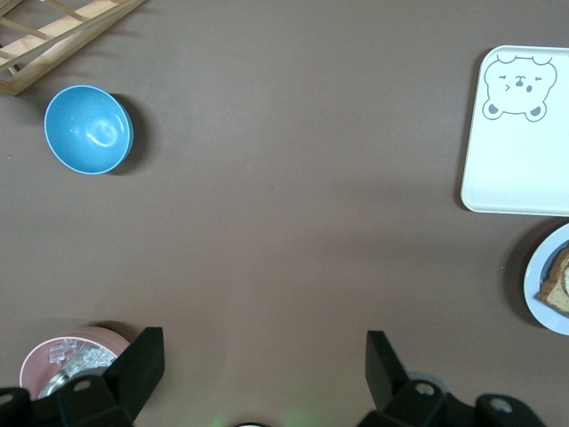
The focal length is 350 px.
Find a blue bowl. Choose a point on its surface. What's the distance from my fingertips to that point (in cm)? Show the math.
Where the fingertips would meet: at (265, 347), depth ~ 16.4 cm
Blue bowl: at (87, 126), depth ~ 56.7 cm
Ahead = object depth - fingertip depth = 56.7 - 16.4 = 40.3 cm
Right of the fingertips ~ -32.1 cm
Down from the fingertips ~ -21.2 cm
Total distance = sqrt(ahead**2 + right**2 + down**2) = sqrt(40.3**2 + (-32.1)**2 + (-21.2)**2) = 55.7 cm
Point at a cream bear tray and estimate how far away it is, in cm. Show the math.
Location: (516, 168)
Edges: (515, 46), (515, 213)
Size in the image = 213 - 46 = 167 px
Actual size ~ 27.1 cm
Depth = focal length * actual size / size in the image = 350 * 27.1 / 167 = 56.8 cm
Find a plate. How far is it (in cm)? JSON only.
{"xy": [548, 316], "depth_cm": 60.4}
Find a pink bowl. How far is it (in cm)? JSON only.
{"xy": [36, 371], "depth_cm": 61.6}
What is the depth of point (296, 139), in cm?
57.8
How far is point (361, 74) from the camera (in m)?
0.556
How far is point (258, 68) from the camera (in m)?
0.556
